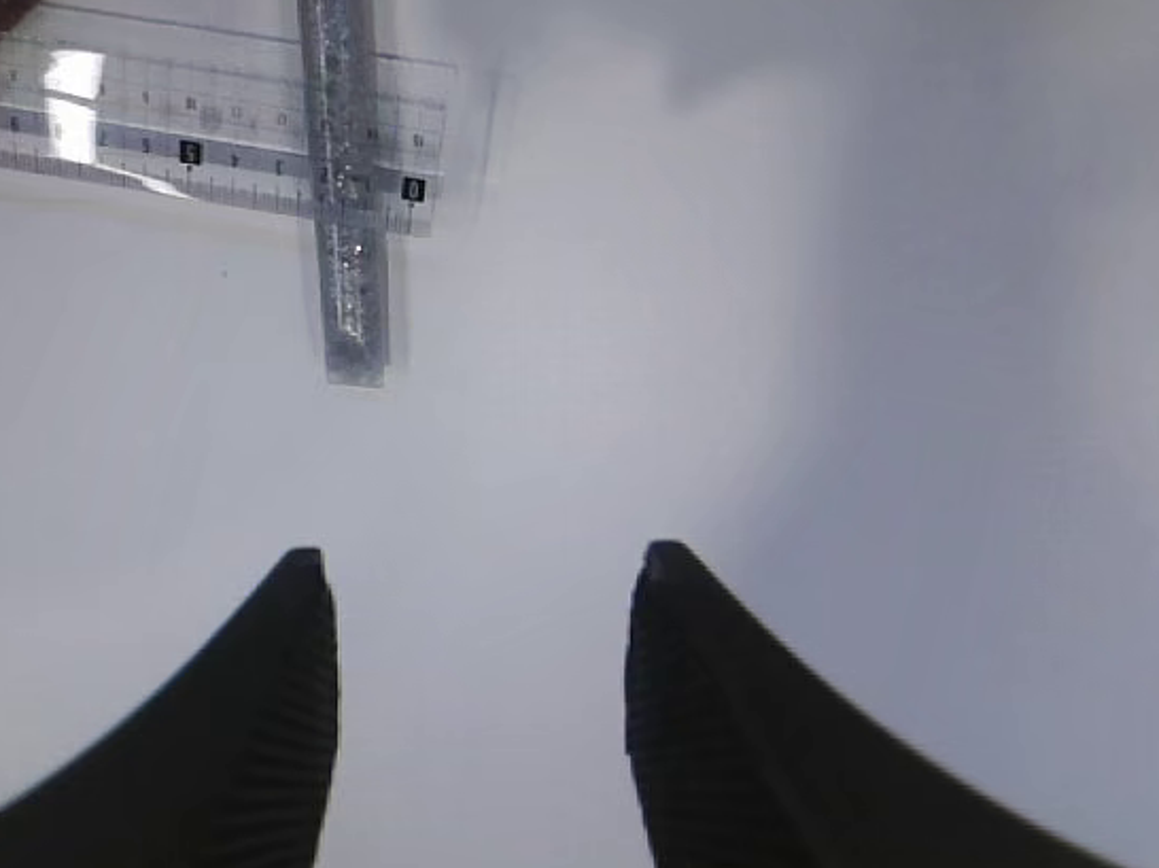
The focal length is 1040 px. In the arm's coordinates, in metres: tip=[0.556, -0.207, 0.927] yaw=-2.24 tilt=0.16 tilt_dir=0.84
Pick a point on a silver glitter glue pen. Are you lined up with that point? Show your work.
Silver glitter glue pen: pixel (338, 58)
Where the gripper would land: (555, 239)
Error right in the picture ~ -0.046 m
Error up in the picture ~ 0.041 m
Picture right, in the arm's axes = (cos(yaw), sin(yaw)) = (cos(-2.24), sin(-2.24)) = (-0.620, -0.784)
Picture up, in the arm's axes = (-sin(yaw), cos(yaw)) = (0.784, -0.620)
Move = error right * picture right + error up * picture up = -0.046 * (-0.620, -0.784) + 0.041 * (0.784, -0.620) = (0.061, 0.011) m
New position = tip + move = (0.556, -0.207) + (0.061, 0.011) = (0.617, -0.196) m
Length of the move = sqrt(0.061**2 + 0.011**2) = 0.062 m
Lined up (within 0.02 m)? 0.062 >= 0.02, so no
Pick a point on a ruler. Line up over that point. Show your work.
Ruler: pixel (96, 98)
Where the gripper would land: (555, 239)
Error right in the picture ~ -0.101 m
Error up in the picture ~ 0.031 m
Picture right, in the arm's axes = (cos(yaw), sin(yaw)) = (cos(-2.24), sin(-2.24)) = (-0.620, -0.784)
Picture up, in the arm's axes = (-sin(yaw), cos(yaw)) = (0.784, -0.620)
Move = error right * picture right + error up * picture up = -0.101 * (-0.620, -0.784) + 0.031 * (0.784, -0.620) = (0.087, 0.060) m
New position = tip + move = (0.556, -0.207) + (0.087, 0.060) = (0.643, -0.147) m
Length of the move = sqrt(0.087**2 + 0.060**2) = 0.106 m
Lined up before the move (within 0.02 m)? 0.106 >= 0.02, so no
